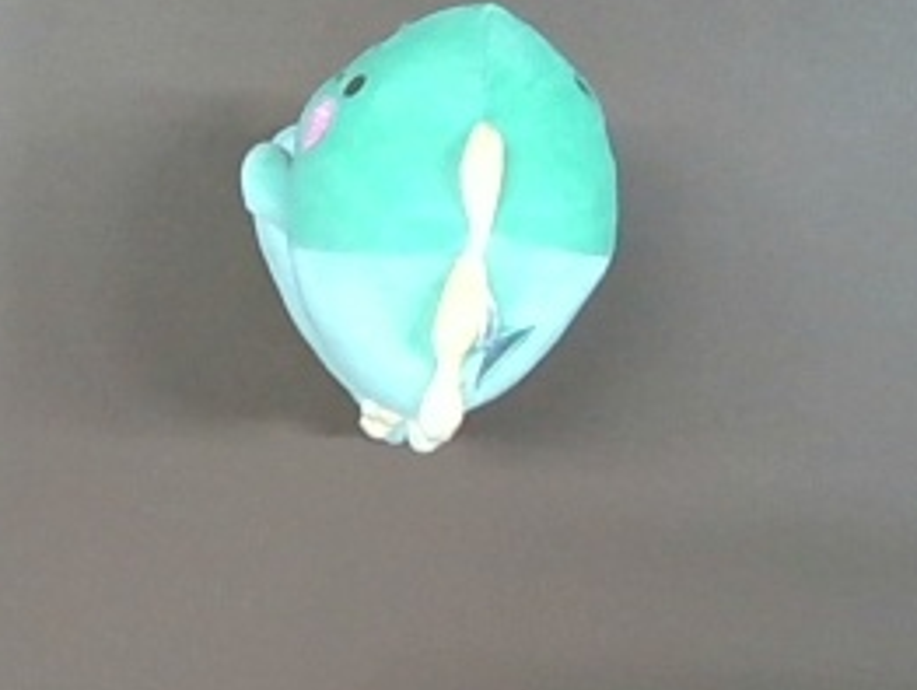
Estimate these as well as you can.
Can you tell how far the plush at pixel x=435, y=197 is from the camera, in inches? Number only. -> 15.4
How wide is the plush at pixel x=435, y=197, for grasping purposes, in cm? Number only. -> 11.8
